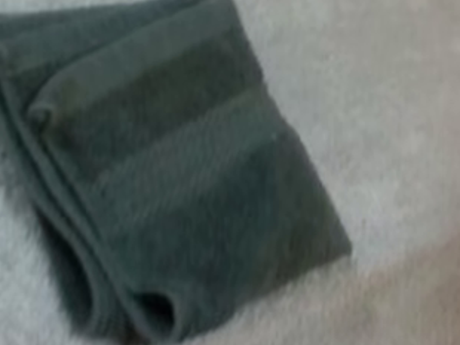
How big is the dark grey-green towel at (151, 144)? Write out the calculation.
True size ~ 13.8 cm
Opposite edges: (94, 8), (226, 319)
Size in pixels = sqrt((226 - 94)**2 + (319 - 8)**2) = 338 px
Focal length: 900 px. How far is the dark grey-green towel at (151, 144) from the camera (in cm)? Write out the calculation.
Distance = focal length * true size / size in pixels = 900 * 13.8 / 338 = 36.7 cm
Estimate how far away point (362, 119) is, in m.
0.470
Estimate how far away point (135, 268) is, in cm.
34.1
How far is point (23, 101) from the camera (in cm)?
33.6
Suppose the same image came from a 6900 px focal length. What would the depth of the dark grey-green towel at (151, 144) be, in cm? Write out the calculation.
Distance = focal length * true size / size in pixels = 6900 * 13.8 / 338 = 281.7 cm
